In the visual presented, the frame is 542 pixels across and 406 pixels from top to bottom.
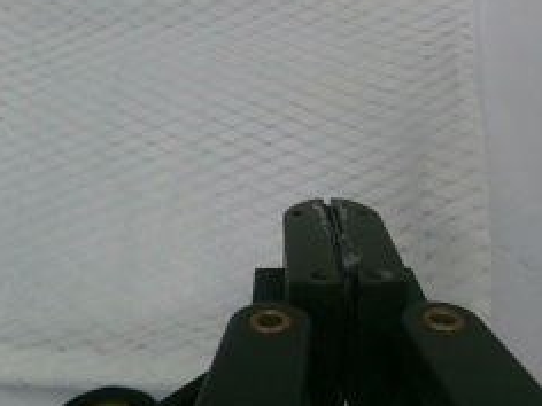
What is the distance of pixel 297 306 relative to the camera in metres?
0.077

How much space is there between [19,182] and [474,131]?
0.155 m

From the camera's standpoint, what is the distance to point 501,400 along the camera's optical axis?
0.177 feet

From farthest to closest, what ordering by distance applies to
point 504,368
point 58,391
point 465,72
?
point 465,72 → point 58,391 → point 504,368

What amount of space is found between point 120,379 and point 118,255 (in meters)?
0.038

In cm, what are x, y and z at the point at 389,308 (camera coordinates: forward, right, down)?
(7.5, 1.8, 1.6)

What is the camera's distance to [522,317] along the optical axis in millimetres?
128

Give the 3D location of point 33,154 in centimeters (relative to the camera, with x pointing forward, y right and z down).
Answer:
(18.5, -8.5, -1.7)

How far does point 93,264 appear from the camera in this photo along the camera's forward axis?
15.9cm

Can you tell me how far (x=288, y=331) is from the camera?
68mm

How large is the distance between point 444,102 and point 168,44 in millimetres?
107

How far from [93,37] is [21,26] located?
1.45 inches

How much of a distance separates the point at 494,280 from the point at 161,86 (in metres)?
0.133

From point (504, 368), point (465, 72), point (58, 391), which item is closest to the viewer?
point (504, 368)

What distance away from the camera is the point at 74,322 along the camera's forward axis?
0.495ft

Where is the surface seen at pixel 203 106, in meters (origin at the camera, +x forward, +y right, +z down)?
(0.182, -0.024, -0.034)

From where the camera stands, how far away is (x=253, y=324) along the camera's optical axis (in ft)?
0.231

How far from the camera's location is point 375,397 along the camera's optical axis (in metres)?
0.076

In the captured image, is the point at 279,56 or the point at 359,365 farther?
the point at 279,56

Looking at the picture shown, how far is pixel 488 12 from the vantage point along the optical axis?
0.179 m

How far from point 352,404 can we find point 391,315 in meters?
0.016

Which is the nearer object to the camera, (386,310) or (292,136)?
(386,310)

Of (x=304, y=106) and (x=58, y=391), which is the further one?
(x=304, y=106)
